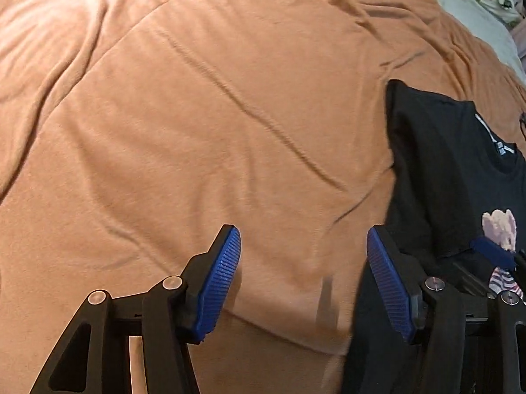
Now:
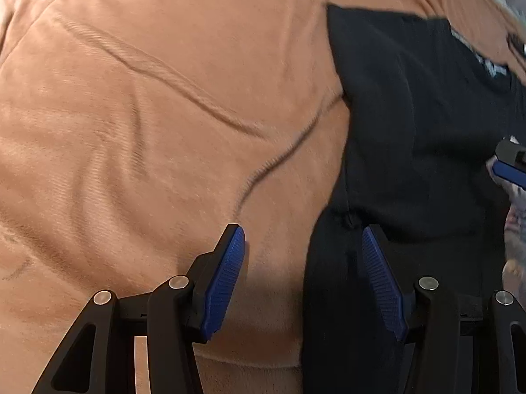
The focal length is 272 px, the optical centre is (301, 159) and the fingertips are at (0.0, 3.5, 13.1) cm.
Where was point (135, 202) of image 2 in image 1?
[248, 223]
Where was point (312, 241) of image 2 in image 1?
[364, 268]
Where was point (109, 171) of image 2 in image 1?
[226, 195]
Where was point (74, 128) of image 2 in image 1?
[191, 149]
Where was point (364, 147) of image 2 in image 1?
[403, 206]
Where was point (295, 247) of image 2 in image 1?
[353, 271]
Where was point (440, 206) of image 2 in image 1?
[448, 256]
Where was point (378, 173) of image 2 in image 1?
[410, 227]
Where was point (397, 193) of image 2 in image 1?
[420, 243]
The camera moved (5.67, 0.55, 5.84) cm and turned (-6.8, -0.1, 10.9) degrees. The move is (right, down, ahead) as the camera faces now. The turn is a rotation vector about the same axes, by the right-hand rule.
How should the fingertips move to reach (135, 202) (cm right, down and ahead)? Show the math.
In image 1: (248, 223)
Lens distortion: too large to triangulate
Estimated depth ~ 11.9 cm
Right of the camera ~ -8.4 cm
Down from the camera ~ 2.2 cm
From the fingertips = (right, down, depth) - fingertips = (-8.4, 2.2, 11.9) - (0.0, 3.5, 13.1) = (-8.4, -1.3, -1.2) cm
Is that point where the fingertips would close? no
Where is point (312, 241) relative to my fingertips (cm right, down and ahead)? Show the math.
In image 1: (364, 268)
Lens distortion: too large to triangulate
Estimated depth ~ 14.2 cm
Right of the camera = (x - centre x) * depth / focal length = (312 - 301) * 14.2 / 272 = 0.6 cm
Down from the camera = (y - centre y) * depth / focal length = (241 - 159) * 14.2 / 272 = 4.3 cm
From the fingertips = (right, down, depth) - fingertips = (0.6, 4.3, 14.2) - (0.0, 3.5, 13.1) = (0.6, 0.8, 1.1) cm
Is that point where the fingertips would close? maybe
